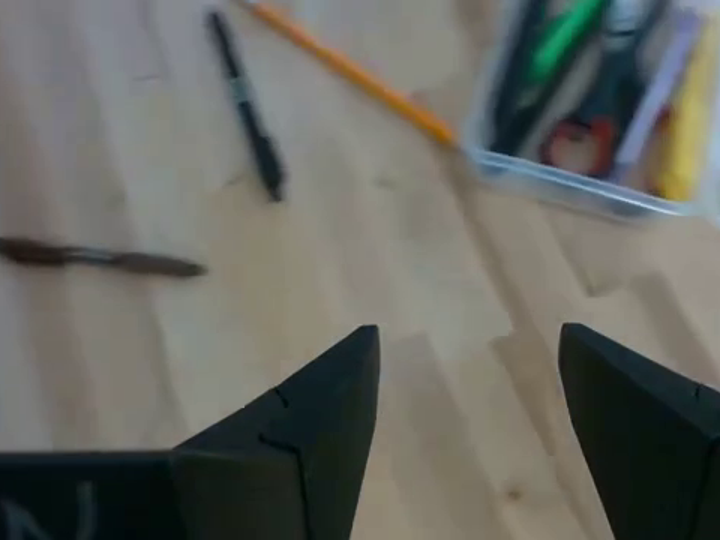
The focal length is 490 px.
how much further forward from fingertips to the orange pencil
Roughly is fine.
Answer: 231 mm
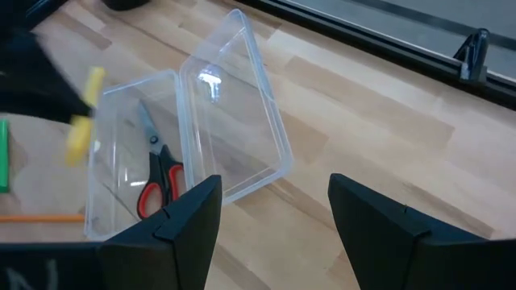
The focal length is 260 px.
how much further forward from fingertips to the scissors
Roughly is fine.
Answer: 208 mm
